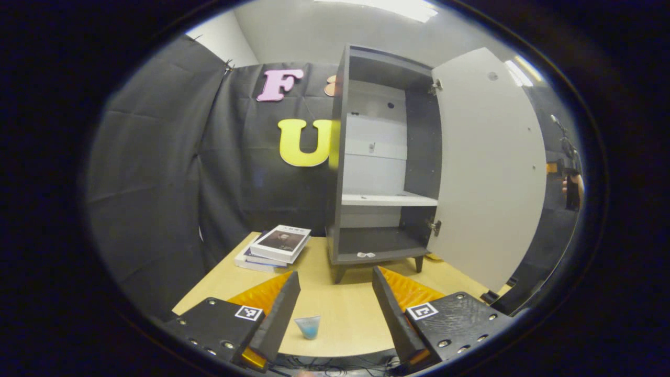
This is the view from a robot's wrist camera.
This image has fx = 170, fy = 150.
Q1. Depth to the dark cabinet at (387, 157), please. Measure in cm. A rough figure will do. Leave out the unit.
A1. 75

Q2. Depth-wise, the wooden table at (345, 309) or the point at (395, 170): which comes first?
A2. wooden table at (345, 309)

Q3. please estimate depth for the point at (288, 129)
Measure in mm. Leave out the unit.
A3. 880

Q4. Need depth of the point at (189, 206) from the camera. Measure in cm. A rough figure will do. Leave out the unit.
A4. 68

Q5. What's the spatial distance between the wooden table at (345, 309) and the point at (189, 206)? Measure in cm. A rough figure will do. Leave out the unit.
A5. 95

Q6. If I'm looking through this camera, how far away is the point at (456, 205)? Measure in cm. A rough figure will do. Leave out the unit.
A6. 43

